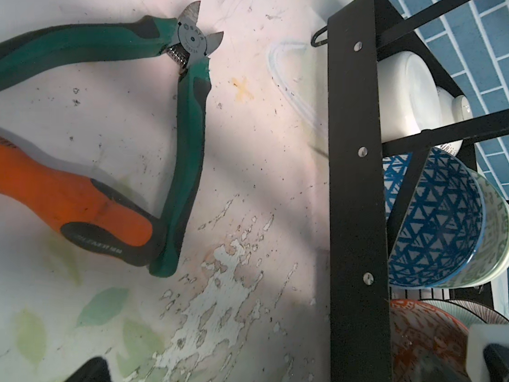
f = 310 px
How much do I need to move up or down, in my own frame, to center the gripper on the screwdriver located at x=34, y=184?
0.029 m up
What's the lateral misalignment of the pliers located at x=43, y=49 relative to the jaws?
0.102 m left
Does the dish rack located at x=355, y=198 lie on the left-hand or right-hand side of the gripper?
right
